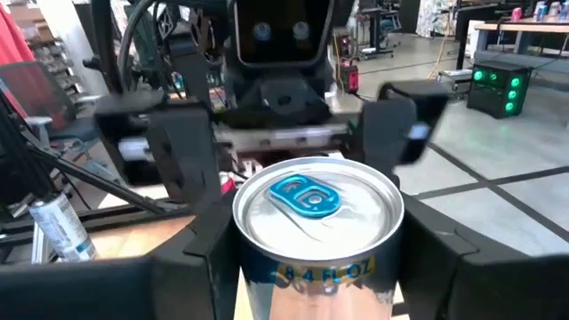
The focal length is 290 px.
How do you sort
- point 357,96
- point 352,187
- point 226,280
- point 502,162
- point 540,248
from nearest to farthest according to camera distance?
point 226,280, point 352,187, point 540,248, point 502,162, point 357,96

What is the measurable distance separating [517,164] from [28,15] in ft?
17.289

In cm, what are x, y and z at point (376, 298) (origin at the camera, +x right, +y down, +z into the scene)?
(2.7, 4.0, 8.3)

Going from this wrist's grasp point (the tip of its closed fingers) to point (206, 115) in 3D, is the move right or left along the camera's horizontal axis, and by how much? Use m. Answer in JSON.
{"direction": "left", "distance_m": 0.045}

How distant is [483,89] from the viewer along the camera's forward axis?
10.028 ft

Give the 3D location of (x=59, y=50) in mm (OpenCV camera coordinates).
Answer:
(-2816, -1363, 3579)

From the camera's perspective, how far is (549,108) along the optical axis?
295.6 centimetres

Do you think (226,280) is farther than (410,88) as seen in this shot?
No

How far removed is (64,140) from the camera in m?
2.443

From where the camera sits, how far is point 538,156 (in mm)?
2245

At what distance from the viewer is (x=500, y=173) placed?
2090 mm

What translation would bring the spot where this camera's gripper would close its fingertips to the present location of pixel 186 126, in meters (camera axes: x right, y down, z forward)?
(-0.054, -0.033, 0.018)

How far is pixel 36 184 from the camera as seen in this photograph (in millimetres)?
575

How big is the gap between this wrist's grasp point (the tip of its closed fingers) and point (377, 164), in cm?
5.8

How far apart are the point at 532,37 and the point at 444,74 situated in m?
1.004

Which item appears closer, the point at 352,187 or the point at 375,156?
the point at 352,187

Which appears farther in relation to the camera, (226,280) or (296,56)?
(296,56)

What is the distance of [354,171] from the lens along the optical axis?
10.3 centimetres

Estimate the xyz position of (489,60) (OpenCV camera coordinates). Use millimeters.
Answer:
(2194, -1051, 3058)

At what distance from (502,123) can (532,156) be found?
691 mm

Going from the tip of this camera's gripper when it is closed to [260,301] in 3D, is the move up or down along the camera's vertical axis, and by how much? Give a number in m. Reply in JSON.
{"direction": "down", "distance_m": 0.023}

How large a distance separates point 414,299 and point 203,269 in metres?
0.058

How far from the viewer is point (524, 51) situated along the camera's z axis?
9.510ft

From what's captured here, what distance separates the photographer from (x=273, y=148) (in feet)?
0.501

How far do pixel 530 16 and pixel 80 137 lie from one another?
4.306m

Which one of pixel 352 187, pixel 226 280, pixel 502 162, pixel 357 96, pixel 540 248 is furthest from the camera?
pixel 357 96

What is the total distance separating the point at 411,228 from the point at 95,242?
74.7 centimetres
